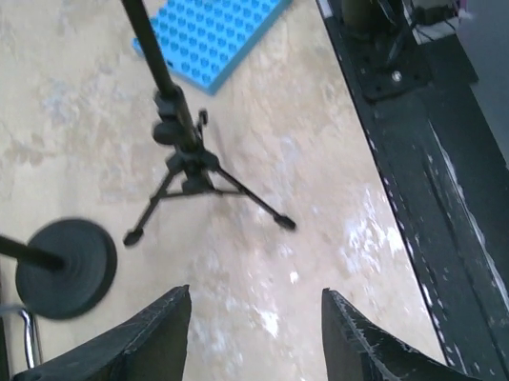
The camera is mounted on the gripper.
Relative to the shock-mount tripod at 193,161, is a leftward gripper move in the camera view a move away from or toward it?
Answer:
Toward.
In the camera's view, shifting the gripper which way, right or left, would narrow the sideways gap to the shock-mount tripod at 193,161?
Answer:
Left.
